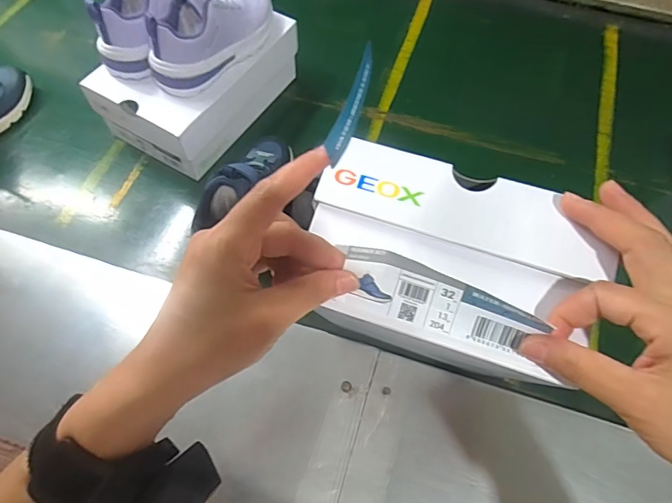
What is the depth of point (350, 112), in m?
0.250
